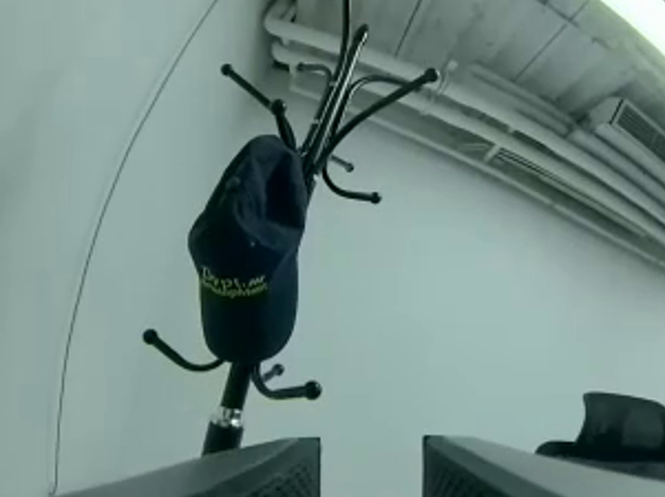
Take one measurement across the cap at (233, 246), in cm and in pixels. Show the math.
Actual size ≈ 12.8 cm
Opposite edges: (188, 242), (298, 254)
Size in pixels = √((298 - 188)² + (254 - 242)²) = 111 px
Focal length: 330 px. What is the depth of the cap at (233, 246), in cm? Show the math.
Depth = focal length · actual size / size in pixels = 330 · 12.8 / 111 = 38.1 cm
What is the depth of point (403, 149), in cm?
198.5
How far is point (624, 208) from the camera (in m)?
2.08
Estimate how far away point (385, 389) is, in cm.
171.4
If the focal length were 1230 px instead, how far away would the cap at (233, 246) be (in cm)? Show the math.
Depth = focal length · actual size / size in pixels = 1230 · 12.8 / 111 = 141.8 cm
